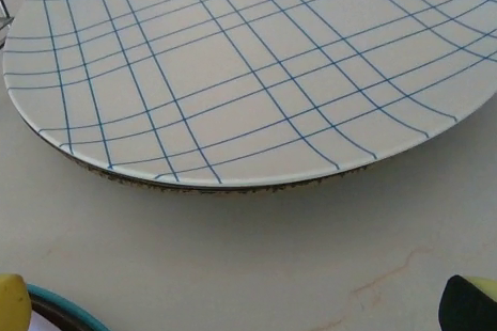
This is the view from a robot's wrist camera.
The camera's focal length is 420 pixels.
> Could you tell me the side and height adjustment to line the gripper up with the grid-lined plate at pixel (245, 38)?
(a) 5 mm to the right; 29 mm down
(b) 5 mm to the right; 29 mm up
(b)
> how far in front of the tool tip is the grid-lined plate at pixel (245, 38), along the approach
(a) 77 mm
(b) 135 mm
(b)
